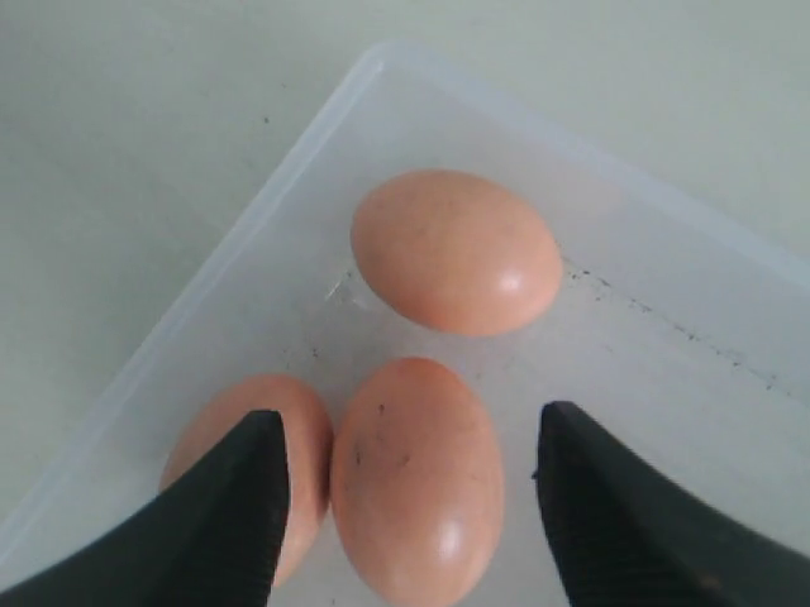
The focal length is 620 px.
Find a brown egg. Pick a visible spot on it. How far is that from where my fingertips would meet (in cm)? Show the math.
Where the fingertips would meet: pixel (411, 454), depth ~ 12.0 cm
Brown egg: pixel (418, 473), depth ~ 14.1 cm
Ahead = object depth - fingertip depth = 14.1 - 12.0 = 2.1 cm
Right of the fingertips ~ 0.2 cm
Down from the fingertips ~ 1.0 cm
Straight-line distance = sqrt(ahead**2 + right**2 + down**2) = sqrt(2.1**2 + 0.2**2 + 1.0**2) = 2.3 cm
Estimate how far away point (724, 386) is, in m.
0.18
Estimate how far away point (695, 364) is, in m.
0.18
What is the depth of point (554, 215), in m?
0.20
